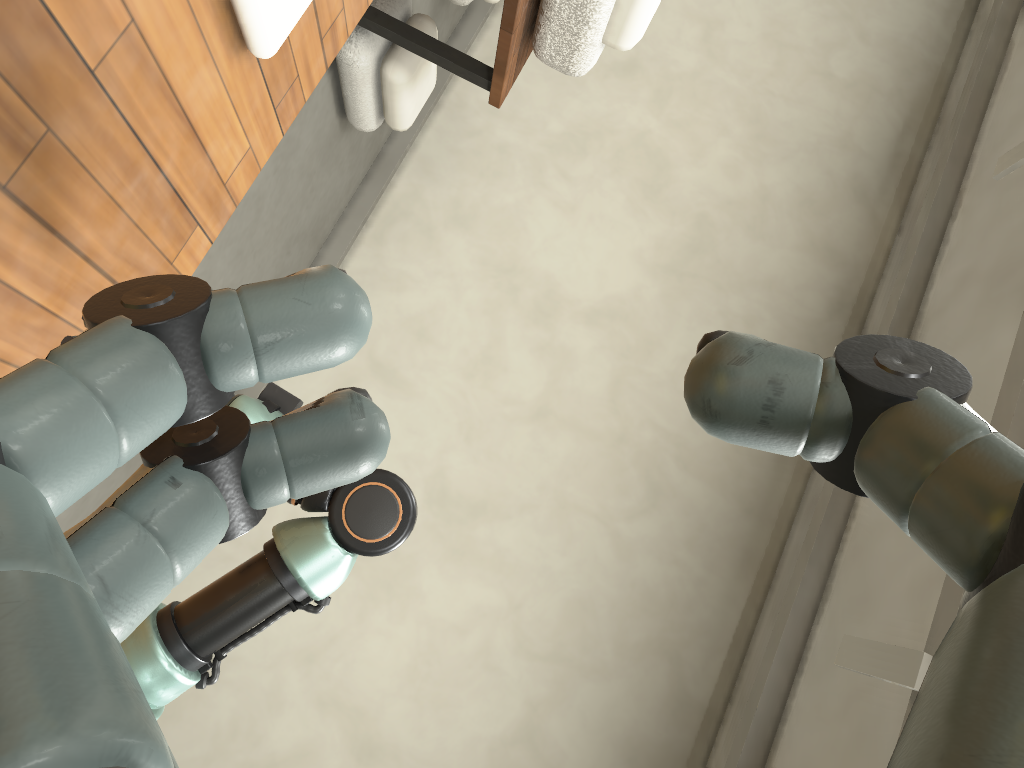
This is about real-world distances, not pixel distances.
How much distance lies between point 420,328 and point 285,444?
3760 millimetres

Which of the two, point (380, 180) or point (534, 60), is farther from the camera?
point (534, 60)

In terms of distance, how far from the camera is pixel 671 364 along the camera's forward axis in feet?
13.02

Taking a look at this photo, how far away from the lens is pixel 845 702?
277.6 cm

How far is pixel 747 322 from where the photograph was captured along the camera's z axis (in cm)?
408.7

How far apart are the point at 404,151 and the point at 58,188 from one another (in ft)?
11.75

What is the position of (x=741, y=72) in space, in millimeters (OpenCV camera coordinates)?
(1471, -1997, 4464)

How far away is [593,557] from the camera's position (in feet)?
12.06

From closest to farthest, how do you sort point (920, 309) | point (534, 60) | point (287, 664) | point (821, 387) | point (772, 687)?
point (821, 387), point (772, 687), point (287, 664), point (920, 309), point (534, 60)

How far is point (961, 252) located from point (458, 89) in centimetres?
289.9

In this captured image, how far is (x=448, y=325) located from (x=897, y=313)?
2379 millimetres

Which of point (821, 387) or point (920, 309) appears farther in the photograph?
point (920, 309)

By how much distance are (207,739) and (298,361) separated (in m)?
3.84

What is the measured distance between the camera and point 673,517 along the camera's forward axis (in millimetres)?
3779

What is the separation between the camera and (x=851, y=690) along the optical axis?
9.108 feet

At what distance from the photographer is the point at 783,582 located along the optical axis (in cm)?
365.7

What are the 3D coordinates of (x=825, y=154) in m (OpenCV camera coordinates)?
(1.986, -1.454, 4.411)

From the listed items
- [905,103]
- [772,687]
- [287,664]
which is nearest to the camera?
[772,687]

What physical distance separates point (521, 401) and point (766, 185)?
2.08 metres

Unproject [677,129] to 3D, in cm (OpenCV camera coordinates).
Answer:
(102.5, -157.6, 431.1)

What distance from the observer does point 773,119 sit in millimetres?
4417

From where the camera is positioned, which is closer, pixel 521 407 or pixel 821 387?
pixel 821 387

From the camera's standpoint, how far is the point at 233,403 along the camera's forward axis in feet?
1.77
